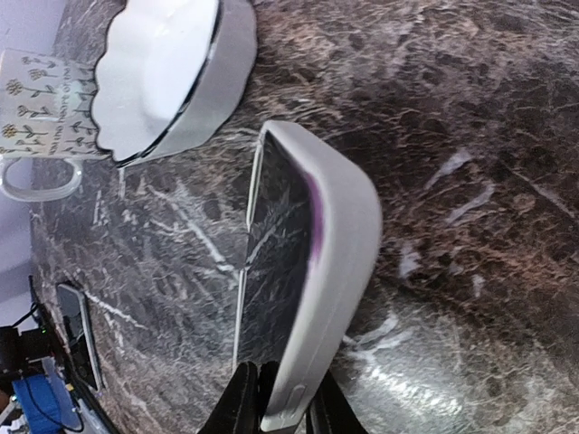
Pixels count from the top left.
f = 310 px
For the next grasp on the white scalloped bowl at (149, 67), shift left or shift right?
left
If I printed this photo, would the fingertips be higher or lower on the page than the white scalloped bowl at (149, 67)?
lower
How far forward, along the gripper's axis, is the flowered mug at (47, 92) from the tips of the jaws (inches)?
~5.1 in
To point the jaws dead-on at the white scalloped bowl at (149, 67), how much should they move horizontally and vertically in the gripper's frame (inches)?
left: 3.9 in, up: 4.1 in
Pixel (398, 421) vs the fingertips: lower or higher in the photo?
lower
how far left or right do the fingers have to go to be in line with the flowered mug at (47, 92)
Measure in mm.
left: 172 mm
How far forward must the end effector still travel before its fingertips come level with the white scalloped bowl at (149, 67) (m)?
~0.168 m
